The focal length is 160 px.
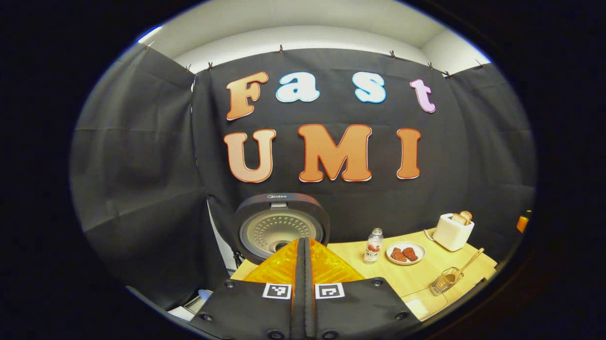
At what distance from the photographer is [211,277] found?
2.234 feet

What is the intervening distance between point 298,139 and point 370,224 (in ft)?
2.085

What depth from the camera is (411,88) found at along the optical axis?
659mm

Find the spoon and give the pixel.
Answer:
[469,263]

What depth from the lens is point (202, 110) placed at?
2.572ft

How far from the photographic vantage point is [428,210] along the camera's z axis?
0.701 metres

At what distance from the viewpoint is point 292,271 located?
0.279 ft

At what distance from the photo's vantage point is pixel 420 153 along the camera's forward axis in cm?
68.9

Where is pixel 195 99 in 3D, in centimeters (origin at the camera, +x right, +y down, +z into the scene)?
(-71.8, -54.7, 76.5)

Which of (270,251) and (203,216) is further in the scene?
(203,216)

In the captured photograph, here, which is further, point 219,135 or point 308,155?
point 219,135

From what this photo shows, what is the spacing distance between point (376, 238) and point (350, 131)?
0.555m

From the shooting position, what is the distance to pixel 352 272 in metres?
0.079

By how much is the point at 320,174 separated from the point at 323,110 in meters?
0.361

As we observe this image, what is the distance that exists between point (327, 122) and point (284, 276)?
2.441ft

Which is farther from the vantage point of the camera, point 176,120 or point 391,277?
point 176,120

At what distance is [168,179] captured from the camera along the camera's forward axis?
1.869 feet

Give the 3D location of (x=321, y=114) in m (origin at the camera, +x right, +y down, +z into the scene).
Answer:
(0.094, -0.311, 0.727)
